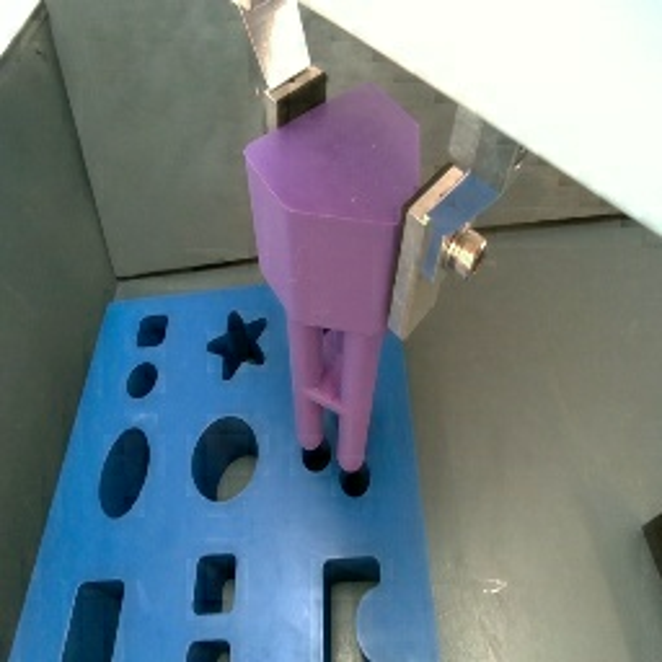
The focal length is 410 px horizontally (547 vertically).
Pixel (518, 440) has a depth from the camera of 29 centimetres.
The scene depth at pixel (179, 78) is 37 centimetres.
The estimated depth of pixel (321, 474) from the camera is 24 centimetres.
Measured from the camera, pixel (321, 94) is 15 centimetres away.
From the viewpoint of this photo, pixel (78, 130) is 38 centimetres away.
The photo places pixel (174, 298) at a depth of 32 centimetres.
